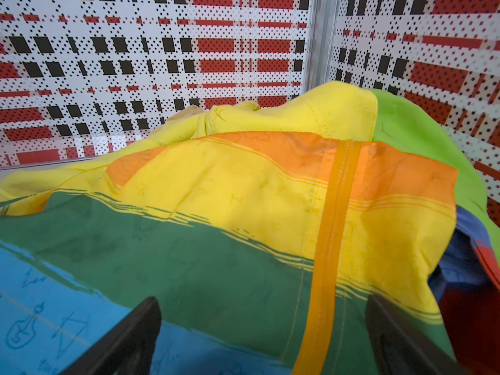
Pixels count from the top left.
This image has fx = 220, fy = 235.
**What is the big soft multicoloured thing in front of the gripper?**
a piece of fabric

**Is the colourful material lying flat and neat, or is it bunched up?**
bunched up

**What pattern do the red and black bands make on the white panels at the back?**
plaid

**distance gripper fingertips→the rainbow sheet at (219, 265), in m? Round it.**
Roughly 0.04 meters

